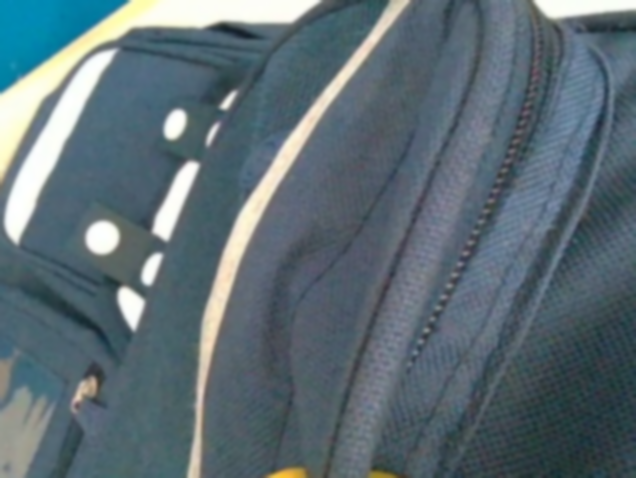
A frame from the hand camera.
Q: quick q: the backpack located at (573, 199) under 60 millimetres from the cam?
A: no
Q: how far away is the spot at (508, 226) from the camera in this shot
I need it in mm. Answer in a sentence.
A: It's about 93 millimetres away.
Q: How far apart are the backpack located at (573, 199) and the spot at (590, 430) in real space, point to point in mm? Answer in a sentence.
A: The distance is about 34 millimetres.
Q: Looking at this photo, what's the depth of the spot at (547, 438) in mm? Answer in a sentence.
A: The camera is 92 millimetres from the spot at (547, 438).
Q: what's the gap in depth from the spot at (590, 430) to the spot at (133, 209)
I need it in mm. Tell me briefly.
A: by 228 millimetres
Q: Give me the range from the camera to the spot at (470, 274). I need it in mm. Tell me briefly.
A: 90 millimetres from the camera.
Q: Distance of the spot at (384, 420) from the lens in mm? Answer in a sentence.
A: That's 78 millimetres.
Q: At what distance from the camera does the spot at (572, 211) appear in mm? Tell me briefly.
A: Somewhere near 97 millimetres.
